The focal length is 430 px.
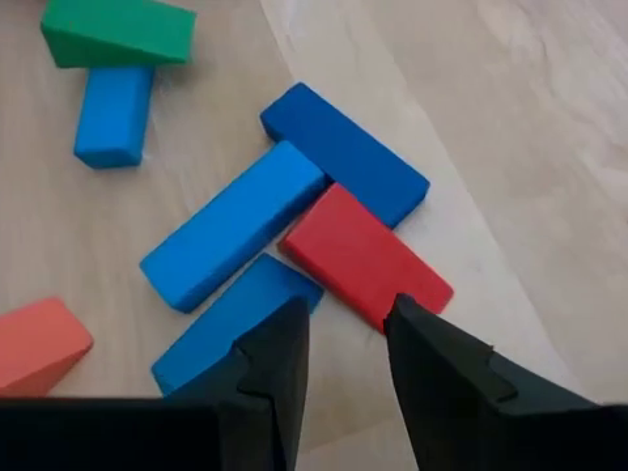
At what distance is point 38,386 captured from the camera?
0.496 ft

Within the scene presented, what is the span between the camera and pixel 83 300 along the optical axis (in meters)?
0.170

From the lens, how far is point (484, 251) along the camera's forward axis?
0.525 feet

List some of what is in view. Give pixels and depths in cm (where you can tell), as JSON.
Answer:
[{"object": "blue bar", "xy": [234, 323]}, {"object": "red flat block", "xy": [365, 257], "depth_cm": 14.8}]

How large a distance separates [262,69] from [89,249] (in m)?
0.113

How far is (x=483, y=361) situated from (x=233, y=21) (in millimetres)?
207

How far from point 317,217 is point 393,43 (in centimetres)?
10.6

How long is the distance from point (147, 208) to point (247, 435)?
157 millimetres

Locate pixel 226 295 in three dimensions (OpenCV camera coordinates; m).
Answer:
(-0.031, 0.021, 0.152)

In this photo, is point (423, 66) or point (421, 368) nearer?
point (421, 368)

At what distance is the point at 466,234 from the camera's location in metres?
0.163

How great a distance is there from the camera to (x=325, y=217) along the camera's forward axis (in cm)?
14.7

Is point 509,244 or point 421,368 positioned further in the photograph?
point 509,244

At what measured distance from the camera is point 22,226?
186mm

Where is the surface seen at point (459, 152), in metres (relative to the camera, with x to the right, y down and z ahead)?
(0.060, -0.034, 0.176)

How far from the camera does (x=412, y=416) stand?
0.087 m

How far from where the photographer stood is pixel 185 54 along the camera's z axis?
189mm

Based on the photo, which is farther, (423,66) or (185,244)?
(423,66)
